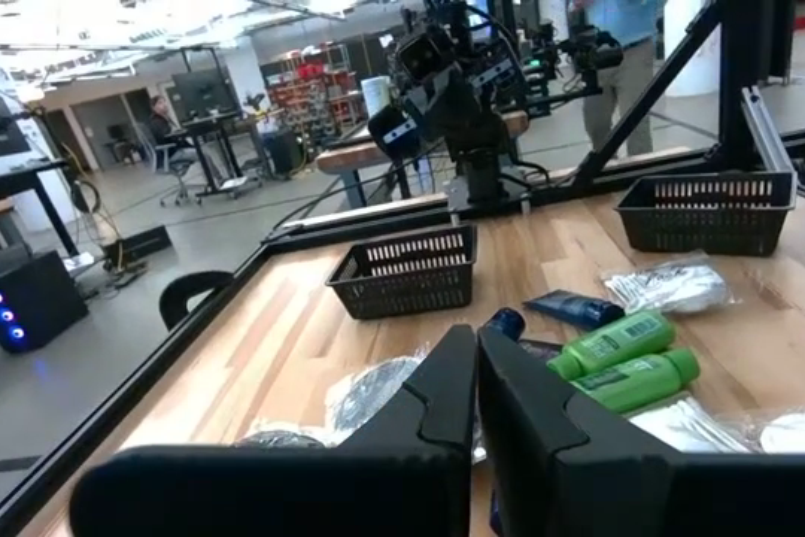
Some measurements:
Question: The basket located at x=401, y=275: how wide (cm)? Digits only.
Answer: 14.6

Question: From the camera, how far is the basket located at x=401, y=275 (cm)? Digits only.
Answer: 47.6

